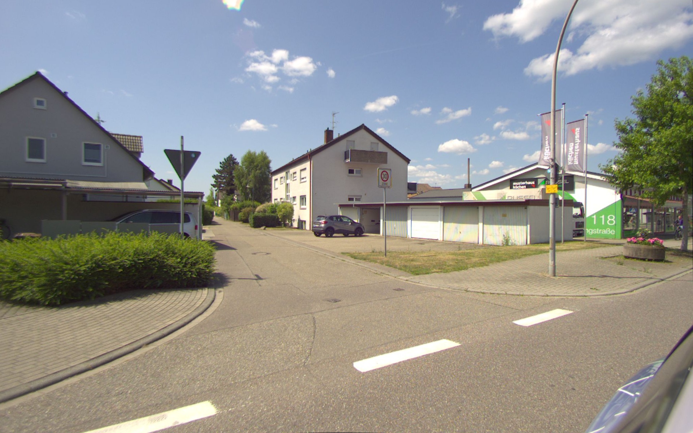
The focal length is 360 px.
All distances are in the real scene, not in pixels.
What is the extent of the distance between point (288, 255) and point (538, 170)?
2738 centimetres

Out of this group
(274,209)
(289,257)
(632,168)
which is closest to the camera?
(289,257)

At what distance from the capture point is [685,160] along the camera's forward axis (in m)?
14.5

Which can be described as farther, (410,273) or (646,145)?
(646,145)

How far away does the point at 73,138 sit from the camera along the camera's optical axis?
21.9 m

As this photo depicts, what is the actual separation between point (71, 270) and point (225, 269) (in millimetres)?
4484

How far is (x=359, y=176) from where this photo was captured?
122ft

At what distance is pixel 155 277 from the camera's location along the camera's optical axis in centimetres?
723

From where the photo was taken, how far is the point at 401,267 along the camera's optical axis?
34.1ft

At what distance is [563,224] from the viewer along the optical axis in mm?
20577

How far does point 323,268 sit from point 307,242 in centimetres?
910

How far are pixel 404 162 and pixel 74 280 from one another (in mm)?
35718

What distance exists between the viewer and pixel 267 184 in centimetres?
6399

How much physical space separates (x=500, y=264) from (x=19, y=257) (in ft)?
37.6

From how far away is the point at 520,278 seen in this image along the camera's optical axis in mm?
8758

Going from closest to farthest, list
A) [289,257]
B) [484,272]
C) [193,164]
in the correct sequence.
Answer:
[193,164] → [484,272] → [289,257]

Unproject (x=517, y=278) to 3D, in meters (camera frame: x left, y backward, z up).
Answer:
(-4.31, -8.77, -1.54)

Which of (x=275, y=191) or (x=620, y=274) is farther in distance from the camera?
(x=275, y=191)

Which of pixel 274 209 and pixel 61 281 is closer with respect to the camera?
pixel 61 281

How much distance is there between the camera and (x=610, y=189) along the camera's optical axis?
91.1 ft

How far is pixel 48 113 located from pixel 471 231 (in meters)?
26.0

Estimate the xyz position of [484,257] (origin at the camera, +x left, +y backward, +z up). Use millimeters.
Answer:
(-4826, -12118, -1483)

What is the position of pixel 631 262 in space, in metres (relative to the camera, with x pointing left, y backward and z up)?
(-9.60, -11.86, -1.58)
